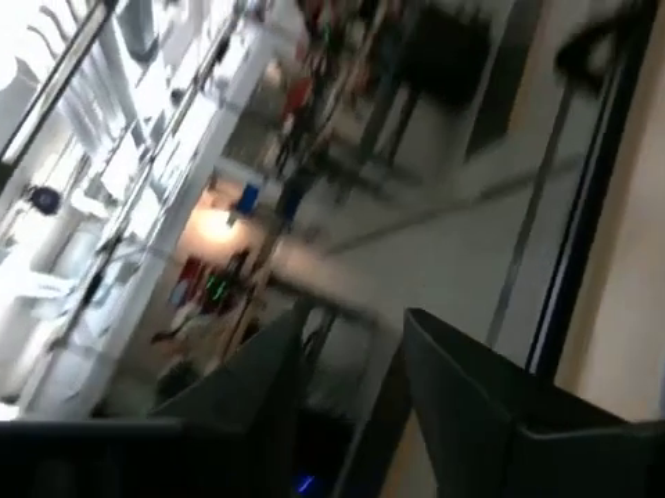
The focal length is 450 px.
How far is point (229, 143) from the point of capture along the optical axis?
4.234 meters

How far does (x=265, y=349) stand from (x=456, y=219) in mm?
2620

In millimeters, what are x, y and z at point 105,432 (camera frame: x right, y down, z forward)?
(-18, 14, 34)

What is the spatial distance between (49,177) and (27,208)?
11.32 inches

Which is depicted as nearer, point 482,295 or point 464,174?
point 482,295

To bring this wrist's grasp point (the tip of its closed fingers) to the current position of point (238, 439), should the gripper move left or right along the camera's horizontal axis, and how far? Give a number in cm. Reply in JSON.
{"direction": "left", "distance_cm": 1.7}

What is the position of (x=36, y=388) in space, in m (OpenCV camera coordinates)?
(-2.491, 1.173, 3.653)

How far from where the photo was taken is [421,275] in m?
2.685

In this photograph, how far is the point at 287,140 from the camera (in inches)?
160.34

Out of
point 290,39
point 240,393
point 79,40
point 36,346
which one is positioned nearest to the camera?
point 240,393

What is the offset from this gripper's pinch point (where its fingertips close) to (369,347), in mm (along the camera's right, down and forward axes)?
(228, 617, 2784)

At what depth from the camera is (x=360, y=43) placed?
3.578 m

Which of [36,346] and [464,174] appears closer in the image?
[464,174]

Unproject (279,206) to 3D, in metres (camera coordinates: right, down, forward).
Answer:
(-0.475, -0.374, 3.976)

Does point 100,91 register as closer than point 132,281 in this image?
Yes

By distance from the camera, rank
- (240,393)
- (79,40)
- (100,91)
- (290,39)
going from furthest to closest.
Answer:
(290,39), (100,91), (79,40), (240,393)

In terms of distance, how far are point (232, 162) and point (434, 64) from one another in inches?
79.92

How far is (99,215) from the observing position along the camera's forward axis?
393.0cm

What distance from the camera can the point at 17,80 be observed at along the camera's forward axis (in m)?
2.368

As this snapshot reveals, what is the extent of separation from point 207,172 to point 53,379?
2233 millimetres

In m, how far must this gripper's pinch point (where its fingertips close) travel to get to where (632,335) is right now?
0.309

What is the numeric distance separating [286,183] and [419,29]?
1630 mm

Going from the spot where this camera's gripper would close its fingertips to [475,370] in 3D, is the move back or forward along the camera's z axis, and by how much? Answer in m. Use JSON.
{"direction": "back", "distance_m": 0.036}

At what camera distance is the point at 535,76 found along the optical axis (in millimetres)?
2480

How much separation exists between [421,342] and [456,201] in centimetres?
272.6

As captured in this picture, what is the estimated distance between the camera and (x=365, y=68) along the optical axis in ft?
11.760

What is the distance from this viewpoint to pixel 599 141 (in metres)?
0.427
